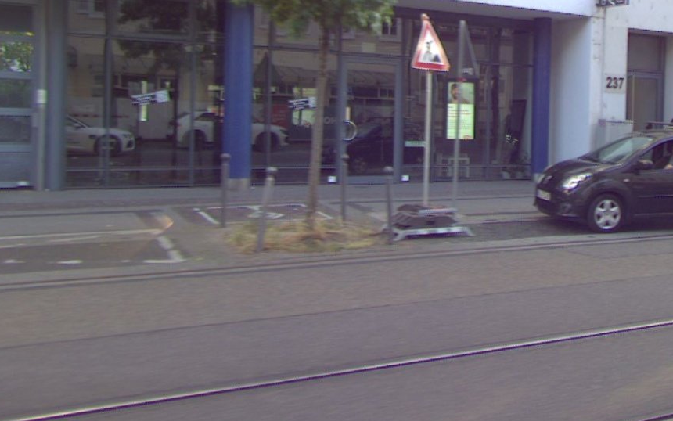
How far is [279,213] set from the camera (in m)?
11.3

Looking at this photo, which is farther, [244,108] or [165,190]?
[244,108]

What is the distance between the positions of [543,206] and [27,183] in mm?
8507

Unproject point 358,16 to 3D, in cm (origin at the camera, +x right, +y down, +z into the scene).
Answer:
(27, -221, 907)

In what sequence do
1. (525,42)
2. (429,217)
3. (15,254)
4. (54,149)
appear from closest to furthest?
(15,254)
(429,217)
(54,149)
(525,42)

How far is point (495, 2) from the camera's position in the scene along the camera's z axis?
15.5 m

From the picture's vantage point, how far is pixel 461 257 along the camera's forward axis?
27.4 ft

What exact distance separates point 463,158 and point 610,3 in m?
4.65

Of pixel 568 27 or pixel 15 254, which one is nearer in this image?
pixel 15 254

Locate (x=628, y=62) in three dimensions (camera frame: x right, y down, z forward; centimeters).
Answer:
(685, -332, 1715)

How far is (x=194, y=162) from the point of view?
14682mm

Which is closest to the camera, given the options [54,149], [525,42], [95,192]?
[95,192]

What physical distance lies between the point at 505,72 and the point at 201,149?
7940 millimetres

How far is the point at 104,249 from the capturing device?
9054mm

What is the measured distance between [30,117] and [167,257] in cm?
632

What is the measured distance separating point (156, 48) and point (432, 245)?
13.8 m

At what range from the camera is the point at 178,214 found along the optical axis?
11327 millimetres

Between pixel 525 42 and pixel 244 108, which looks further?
pixel 525 42

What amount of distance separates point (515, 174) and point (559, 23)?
357 cm

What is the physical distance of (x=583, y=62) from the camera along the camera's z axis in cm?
1606

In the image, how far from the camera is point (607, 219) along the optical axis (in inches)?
427

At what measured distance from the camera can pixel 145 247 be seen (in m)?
9.09

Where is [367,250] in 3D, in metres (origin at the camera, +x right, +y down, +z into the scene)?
(0.39, 0.44, 9.09)
